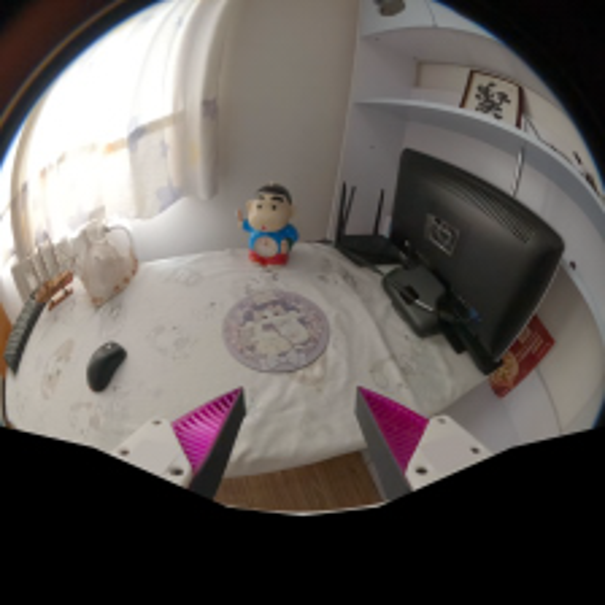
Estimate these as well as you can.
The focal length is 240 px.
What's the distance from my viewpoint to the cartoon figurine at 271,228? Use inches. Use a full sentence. The distance between the lens and the cartoon figurine at 271,228 is 21.8 in.
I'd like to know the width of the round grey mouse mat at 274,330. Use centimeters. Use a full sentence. The width of the round grey mouse mat at 274,330 is 22.4 cm.
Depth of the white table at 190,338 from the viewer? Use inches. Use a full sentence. From the viewpoint of this photo, the white table at 190,338 is 17.5 in away.
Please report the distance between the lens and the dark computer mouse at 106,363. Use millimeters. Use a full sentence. The estimated depth of the dark computer mouse at 106,363 from the camera is 328 mm.
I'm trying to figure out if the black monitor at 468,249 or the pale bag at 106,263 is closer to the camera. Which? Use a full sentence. Depth-wise, of the black monitor at 468,249 and the pale bag at 106,263, the nearer is the black monitor.
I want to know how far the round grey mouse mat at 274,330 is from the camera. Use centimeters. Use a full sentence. The camera is separated from the round grey mouse mat at 274,330 by 48.8 cm.
